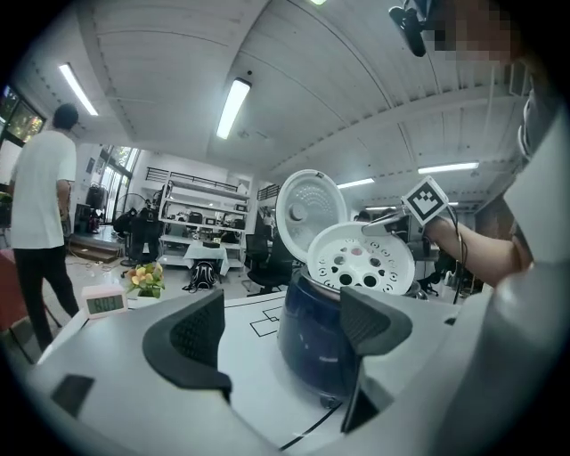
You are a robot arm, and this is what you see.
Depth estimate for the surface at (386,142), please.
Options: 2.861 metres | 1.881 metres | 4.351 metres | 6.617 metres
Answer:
1.881 metres
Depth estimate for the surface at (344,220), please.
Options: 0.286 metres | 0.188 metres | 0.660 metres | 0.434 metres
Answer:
0.434 metres
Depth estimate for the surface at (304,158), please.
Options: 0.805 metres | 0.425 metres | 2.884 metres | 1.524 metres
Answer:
2.884 metres
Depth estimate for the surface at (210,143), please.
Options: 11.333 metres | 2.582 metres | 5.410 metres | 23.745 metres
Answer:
2.582 metres
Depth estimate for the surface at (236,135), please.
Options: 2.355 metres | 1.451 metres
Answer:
2.355 metres
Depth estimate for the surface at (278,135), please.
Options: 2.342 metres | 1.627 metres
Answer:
2.342 metres
